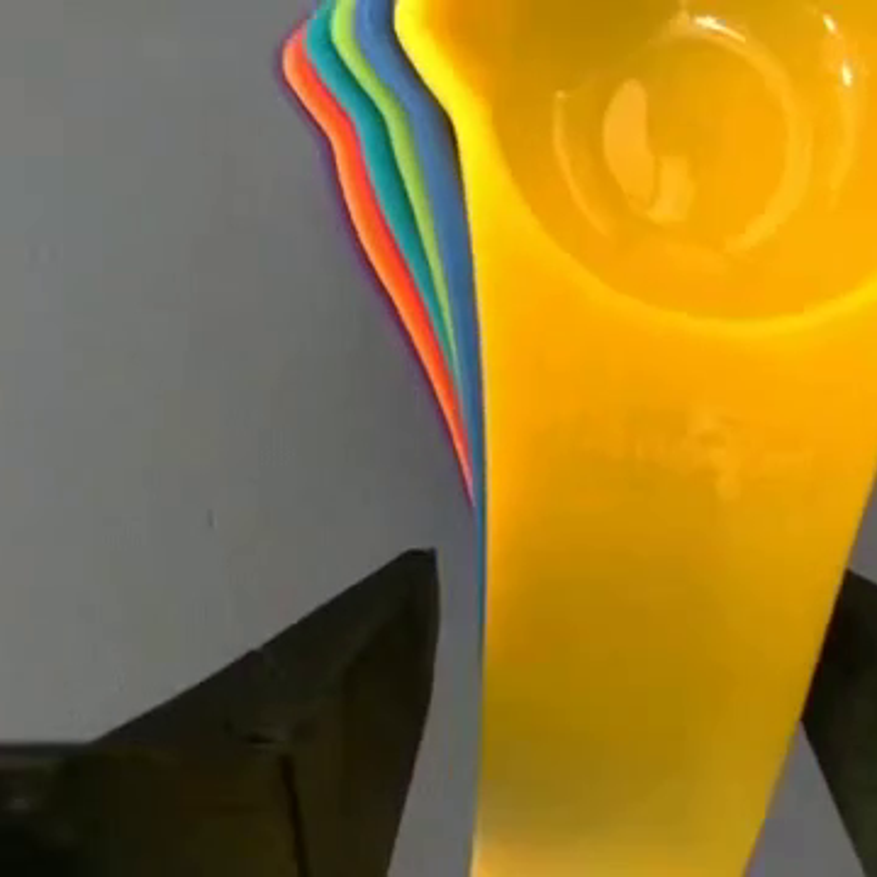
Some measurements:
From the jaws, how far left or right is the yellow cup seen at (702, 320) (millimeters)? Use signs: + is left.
-4

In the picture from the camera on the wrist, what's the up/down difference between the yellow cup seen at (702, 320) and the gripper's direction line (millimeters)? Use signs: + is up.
42

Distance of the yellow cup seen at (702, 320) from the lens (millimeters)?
67

